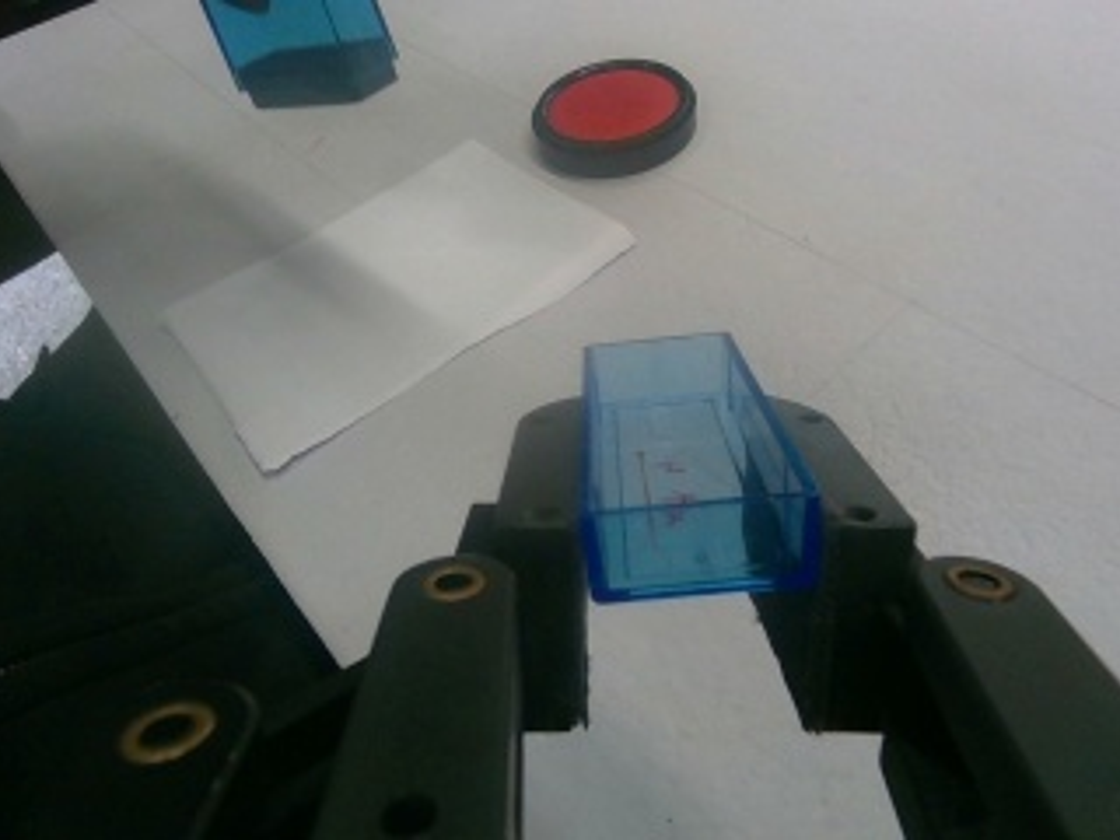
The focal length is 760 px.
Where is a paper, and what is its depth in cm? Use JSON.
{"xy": [316, 334], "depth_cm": 27.6}
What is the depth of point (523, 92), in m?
0.355
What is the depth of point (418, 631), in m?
0.066
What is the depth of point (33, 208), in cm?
35.7
